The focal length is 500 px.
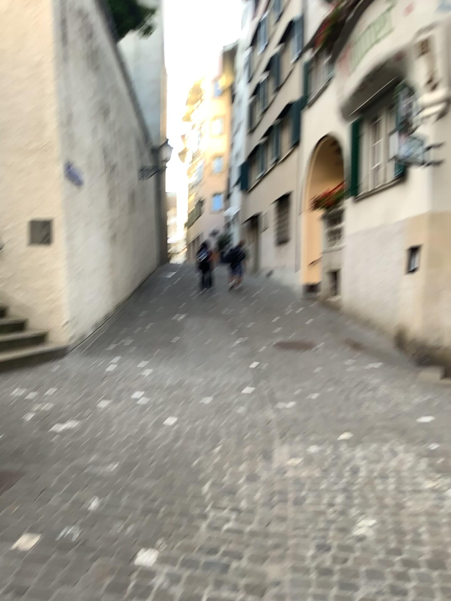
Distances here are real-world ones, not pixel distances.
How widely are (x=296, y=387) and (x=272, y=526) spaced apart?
7.74 ft

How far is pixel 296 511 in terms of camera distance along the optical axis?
280cm

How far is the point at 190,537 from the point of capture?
2477mm

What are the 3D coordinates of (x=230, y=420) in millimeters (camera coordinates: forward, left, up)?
(4195, -48, -1063)

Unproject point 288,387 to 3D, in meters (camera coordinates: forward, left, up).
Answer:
(4.93, -0.64, -0.93)

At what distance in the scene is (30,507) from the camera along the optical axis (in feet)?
8.79

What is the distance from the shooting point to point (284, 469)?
3373 millimetres

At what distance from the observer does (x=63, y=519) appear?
2572 mm

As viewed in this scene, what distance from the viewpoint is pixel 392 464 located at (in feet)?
11.3

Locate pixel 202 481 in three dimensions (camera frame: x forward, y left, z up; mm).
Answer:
(3143, 142, -1181)

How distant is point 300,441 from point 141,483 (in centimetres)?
136

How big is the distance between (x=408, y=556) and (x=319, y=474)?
1.00m

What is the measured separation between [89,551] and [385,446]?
2341mm

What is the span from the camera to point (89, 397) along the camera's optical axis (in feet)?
16.1

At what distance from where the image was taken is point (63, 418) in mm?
4211

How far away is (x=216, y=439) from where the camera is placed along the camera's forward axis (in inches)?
151
